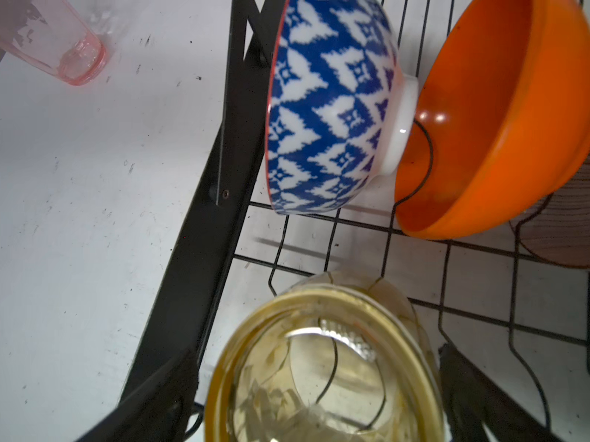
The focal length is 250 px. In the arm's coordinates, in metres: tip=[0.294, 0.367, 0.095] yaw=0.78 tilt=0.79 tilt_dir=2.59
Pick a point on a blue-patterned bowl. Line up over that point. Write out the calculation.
Blue-patterned bowl: at (343, 97)
Going straight down, the gripper lands at: (343, 331)
Error right in the image ≈ 0.017 m
Error up in the image ≈ 0.087 m
Image right, in the arm's axes = (cos(yaw), sin(yaw)) = (cos(0.78), sin(0.78)) = (0.711, 0.703)
Image up, in the arm's axes = (-sin(yaw), cos(yaw)) = (-0.703, 0.711)
Move = error right * image right + error up * image up = 0.017 * (0.711, 0.703) + 0.087 * (-0.703, 0.711) = (-0.049, 0.074) m
Target = tip + move = (0.294, 0.367) + (-0.049, 0.074) = (0.245, 0.441) m
Length of the move = sqrt((-0.049)^2 + 0.074^2) = 0.089 m
Already lined up (within 0.02 m)? 0.089 >= 0.02, so no
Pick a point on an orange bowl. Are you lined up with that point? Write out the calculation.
Orange bowl: at (512, 168)
Going straight down, the gripper lands at: (343, 331)
Error right in the image ≈ 0.070 m
Error up in the image ≈ 0.058 m
Image right, in the arm's axes = (cos(yaw), sin(yaw)) = (cos(0.78), sin(0.78)) = (0.711, 0.703)
Image up, in the arm's axes = (-sin(yaw), cos(yaw)) = (-0.703, 0.711)
Move = error right * image right + error up * image up = 0.070 * (0.711, 0.703) + 0.058 * (-0.703, 0.711) = (0.009, 0.090) m
Target = tip + move = (0.294, 0.367) + (0.009, 0.090) = (0.303, 0.457) m
Length of the move = sqrt(0.009^2 + 0.090^2) = 0.090 m
Lined up (within 0.02 m)? 0.090 >= 0.02, so no
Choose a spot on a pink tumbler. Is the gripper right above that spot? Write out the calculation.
Pink tumbler: at (38, 30)
Going straight down, the gripper lands at: (343, 331)
Error right in the image ≈ -0.272 m
Error up in the image ≈ 0.250 m
Image right, in the arm's axes = (cos(yaw), sin(yaw)) = (cos(0.78), sin(0.78)) = (0.711, 0.703)
Image up, in the arm's axes = (-sin(yaw), cos(yaw)) = (-0.703, 0.711)
Move = error right * image right + error up * image up = -0.272 * (0.711, 0.703) + 0.250 * (-0.703, 0.711) = (-0.369, -0.013) m
Target = tip + move = (0.294, 0.367) + (-0.369, -0.013) = (-0.075, 0.354) m
Length of the move = sqrt((-0.369)^2 + (-0.013)^2) = 0.369 m
Lined up (within 0.02 m)? 0.369 >= 0.02, so no
